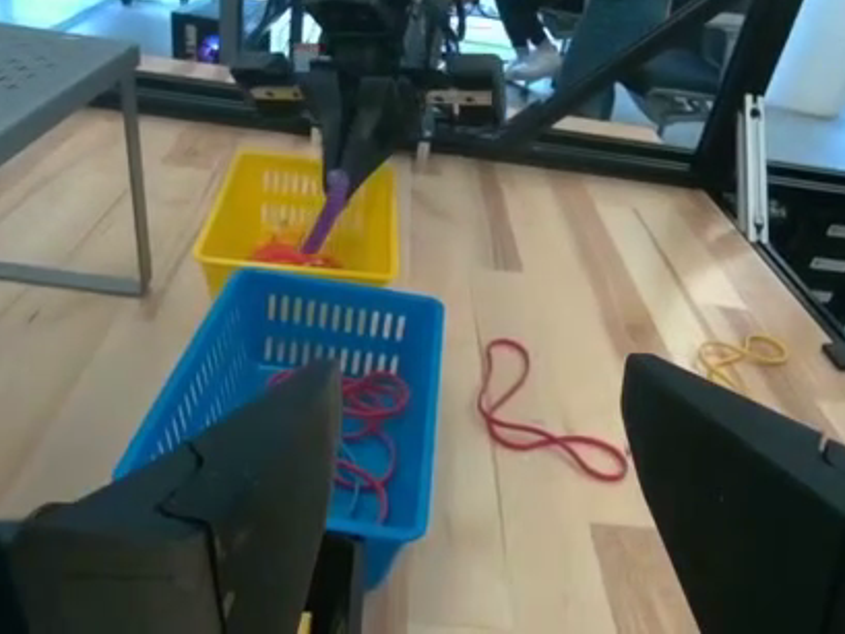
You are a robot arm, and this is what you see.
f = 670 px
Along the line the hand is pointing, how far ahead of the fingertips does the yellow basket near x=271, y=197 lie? 0.386 metres
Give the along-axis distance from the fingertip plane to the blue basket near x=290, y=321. 0.238 metres
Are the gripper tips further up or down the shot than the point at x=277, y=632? up
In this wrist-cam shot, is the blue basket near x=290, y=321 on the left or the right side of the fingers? left
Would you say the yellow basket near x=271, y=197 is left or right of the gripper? left
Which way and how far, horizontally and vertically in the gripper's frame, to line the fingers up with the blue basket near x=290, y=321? left: 0.087 metres / down: 0.097 metres
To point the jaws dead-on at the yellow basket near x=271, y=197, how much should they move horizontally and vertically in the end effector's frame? left: 0.128 metres / down: 0.064 metres
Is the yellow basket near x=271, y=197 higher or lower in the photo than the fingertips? higher
